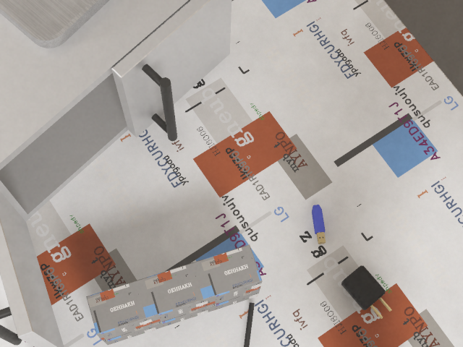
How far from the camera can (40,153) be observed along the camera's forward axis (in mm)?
948

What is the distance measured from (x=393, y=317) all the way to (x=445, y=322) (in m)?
0.06

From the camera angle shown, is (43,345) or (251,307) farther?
(251,307)

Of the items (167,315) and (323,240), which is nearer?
(167,315)

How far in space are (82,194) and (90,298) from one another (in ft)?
0.53

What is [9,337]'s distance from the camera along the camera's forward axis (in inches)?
32.94

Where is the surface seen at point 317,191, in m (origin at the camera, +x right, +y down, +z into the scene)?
(0.098, 0.021, 0.953)

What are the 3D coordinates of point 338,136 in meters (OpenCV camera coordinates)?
(0.124, -0.042, 0.974)

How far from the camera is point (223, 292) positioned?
82.7cm

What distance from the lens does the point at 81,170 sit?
95.4cm

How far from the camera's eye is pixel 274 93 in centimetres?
98.9

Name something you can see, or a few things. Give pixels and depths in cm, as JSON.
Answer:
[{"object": "plug", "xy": [318, 223], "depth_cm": 93.0}]

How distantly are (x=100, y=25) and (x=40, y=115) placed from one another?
0.356 ft

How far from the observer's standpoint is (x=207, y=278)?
83.1 centimetres

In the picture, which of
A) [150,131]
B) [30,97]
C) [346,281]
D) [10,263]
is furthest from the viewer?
[150,131]

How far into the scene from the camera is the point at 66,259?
36.35 inches

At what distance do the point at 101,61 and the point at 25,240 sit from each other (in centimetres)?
21.0

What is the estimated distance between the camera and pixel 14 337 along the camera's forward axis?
0.86 metres
